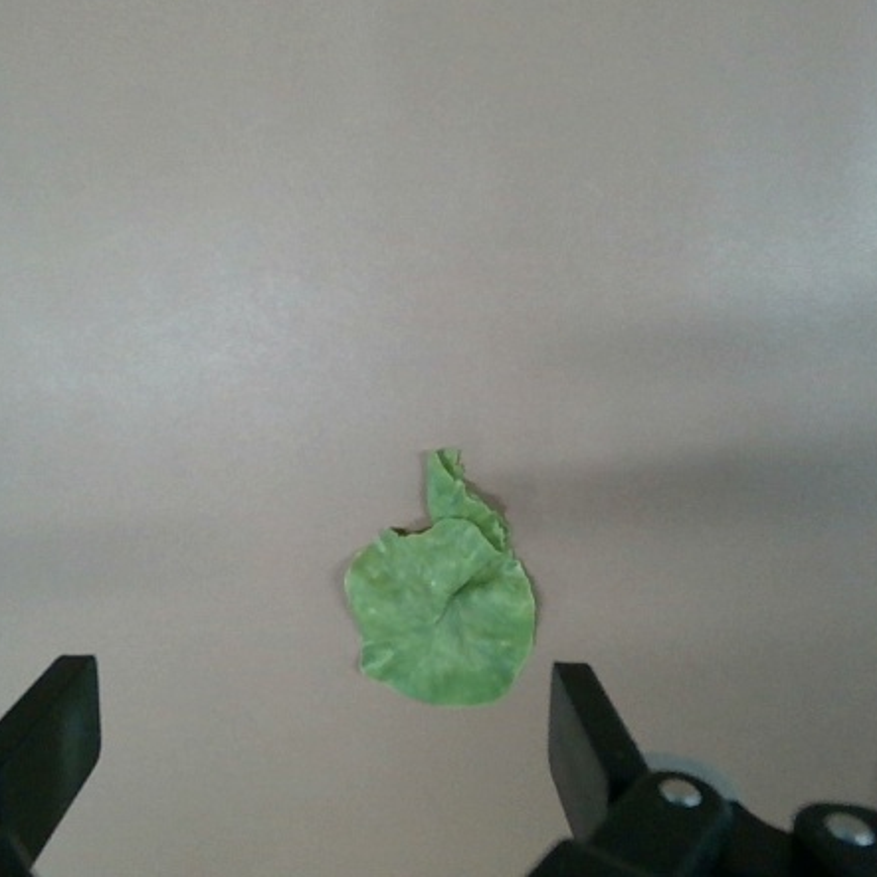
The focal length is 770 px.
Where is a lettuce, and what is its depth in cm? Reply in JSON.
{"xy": [446, 602], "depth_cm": 42.1}
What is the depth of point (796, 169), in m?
0.391
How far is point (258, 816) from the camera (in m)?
0.458
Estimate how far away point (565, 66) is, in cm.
39.9
